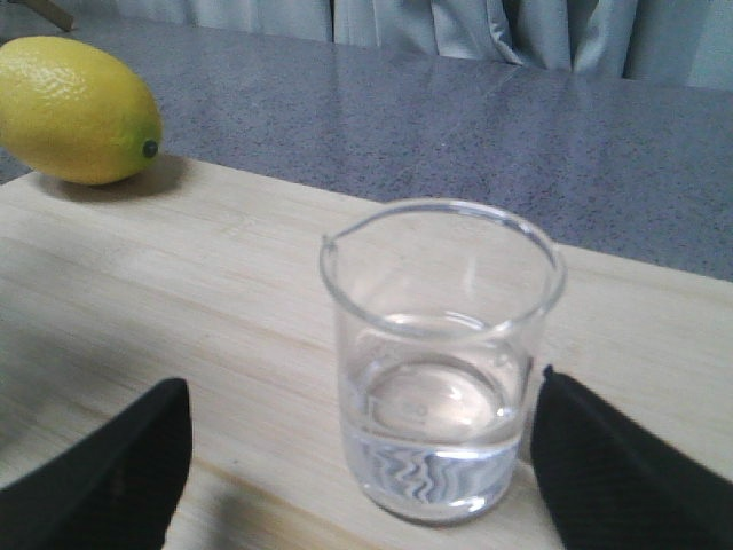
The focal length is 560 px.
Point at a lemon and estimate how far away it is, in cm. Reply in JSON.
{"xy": [80, 117], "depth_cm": 24.0}
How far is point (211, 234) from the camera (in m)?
0.240
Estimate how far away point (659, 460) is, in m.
0.081
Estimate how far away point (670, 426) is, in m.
0.152
